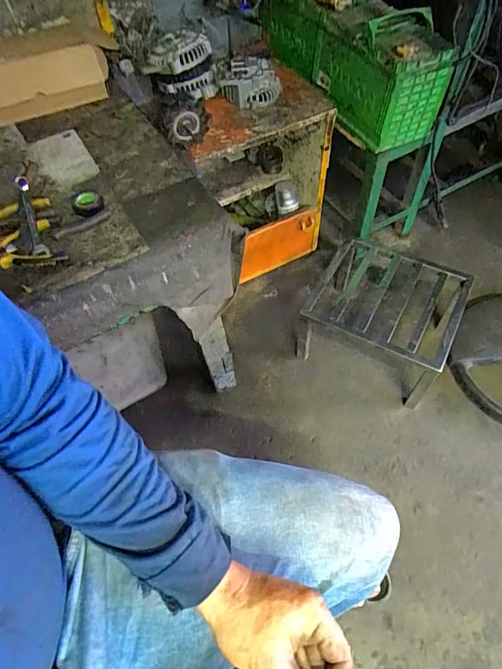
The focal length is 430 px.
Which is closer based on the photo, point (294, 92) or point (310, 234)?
point (294, 92)

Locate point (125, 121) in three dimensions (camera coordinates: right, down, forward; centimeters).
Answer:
(-27.5, -46.6, 94.8)

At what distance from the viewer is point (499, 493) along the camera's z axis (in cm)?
99.1

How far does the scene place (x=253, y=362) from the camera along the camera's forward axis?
119.9 cm

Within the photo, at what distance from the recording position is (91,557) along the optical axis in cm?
37.9

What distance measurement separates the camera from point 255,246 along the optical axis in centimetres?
127.2

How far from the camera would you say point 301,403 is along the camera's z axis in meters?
1.128

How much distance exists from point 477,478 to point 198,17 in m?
1.415

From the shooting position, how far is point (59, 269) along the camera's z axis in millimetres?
676

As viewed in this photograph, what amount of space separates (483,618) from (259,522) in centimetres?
73.2

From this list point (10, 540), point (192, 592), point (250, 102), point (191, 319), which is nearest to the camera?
point (10, 540)

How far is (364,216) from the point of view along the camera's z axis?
1.346m

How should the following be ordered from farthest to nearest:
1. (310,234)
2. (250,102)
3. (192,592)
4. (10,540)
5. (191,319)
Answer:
1. (310,234)
2. (250,102)
3. (191,319)
4. (192,592)
5. (10,540)

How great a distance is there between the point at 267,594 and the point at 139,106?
986 millimetres

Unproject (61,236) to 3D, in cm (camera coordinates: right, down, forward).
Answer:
(-31.2, -16.2, 71.3)

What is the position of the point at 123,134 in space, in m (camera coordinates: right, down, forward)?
(-0.262, -0.412, 0.892)

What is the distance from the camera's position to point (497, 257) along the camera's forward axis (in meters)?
1.420

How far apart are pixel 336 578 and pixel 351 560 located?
0.079 feet

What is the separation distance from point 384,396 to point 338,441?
0.563 feet

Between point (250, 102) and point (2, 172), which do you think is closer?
point (2, 172)

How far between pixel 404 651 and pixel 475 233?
1219 mm

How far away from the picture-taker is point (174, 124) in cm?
92.1

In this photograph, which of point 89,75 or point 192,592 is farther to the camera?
point 89,75
